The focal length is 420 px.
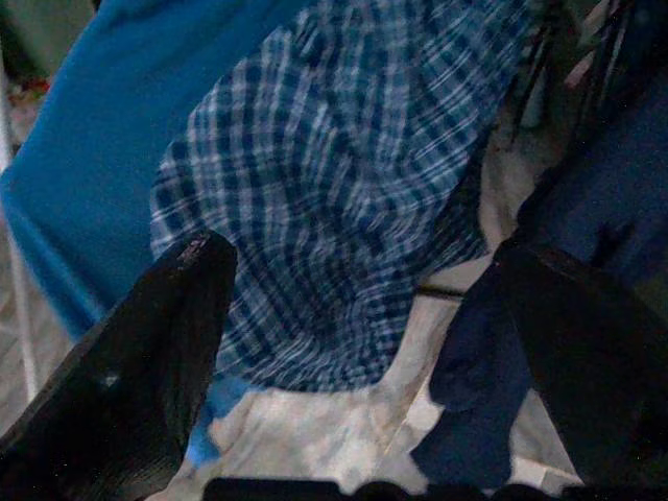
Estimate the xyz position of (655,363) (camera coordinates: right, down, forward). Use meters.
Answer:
(0.046, 0.017, 0.060)

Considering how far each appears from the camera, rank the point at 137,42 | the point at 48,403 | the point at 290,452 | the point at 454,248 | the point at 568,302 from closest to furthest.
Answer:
the point at 48,403
the point at 568,302
the point at 137,42
the point at 454,248
the point at 290,452

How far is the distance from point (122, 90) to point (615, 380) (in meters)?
0.311

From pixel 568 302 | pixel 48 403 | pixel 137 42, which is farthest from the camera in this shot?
pixel 137 42

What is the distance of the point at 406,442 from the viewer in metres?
0.779

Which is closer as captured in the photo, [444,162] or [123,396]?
[123,396]

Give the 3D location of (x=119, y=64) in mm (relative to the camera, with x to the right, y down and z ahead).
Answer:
(-142, -119, 280)

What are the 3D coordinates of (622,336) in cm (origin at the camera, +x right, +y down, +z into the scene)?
(4.5, 1.4, 6.5)

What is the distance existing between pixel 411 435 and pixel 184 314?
81.1 cm

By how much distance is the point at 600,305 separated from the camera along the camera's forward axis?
7.0 centimetres

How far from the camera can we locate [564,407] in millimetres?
80

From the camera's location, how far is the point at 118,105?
11.17 inches

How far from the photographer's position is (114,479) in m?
0.061

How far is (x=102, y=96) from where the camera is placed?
0.920 feet

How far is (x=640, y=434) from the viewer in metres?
0.062

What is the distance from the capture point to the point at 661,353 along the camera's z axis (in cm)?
6.1

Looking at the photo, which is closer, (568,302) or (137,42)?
(568,302)

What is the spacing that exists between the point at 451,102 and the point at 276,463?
0.721 m

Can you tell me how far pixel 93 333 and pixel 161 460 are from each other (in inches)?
0.92

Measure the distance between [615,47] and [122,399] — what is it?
0.841 metres

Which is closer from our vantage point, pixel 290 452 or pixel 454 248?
pixel 454 248

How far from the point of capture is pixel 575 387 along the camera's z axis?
0.250 feet
